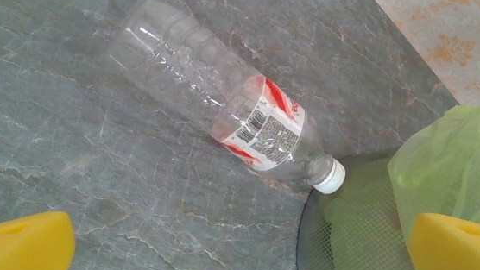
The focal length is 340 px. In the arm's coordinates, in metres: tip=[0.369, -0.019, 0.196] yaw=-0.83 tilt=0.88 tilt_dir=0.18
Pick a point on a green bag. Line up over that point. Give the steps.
Green bag: pixel (465, 154)
Where the gripper would land: (107, 208)
Gap right in the picture ≈ 0.189 m
Gap up in the picture ≈ 0.032 m
Picture right, in the arm's axes = (cos(yaw), sin(yaw)) = (cos(-0.83), sin(-0.83)) = (0.675, -0.738)
Picture up, in the arm's axes = (-sin(yaw), cos(yaw)) = (0.738, 0.675)
Move = gap right × picture right + gap up × picture up = 0.189 × (0.675, -0.738) + 0.032 × (0.738, 0.675) = (0.151, -0.118) m
Target = tip + move = (0.369, -0.019) + (0.151, -0.118) = (0.520, -0.137) m
Distance to move = √(0.151² + (-0.118)²) = 0.192 m
Lined up to begin with (within 0.02 m)? 0.192 ≥ 0.02, so no
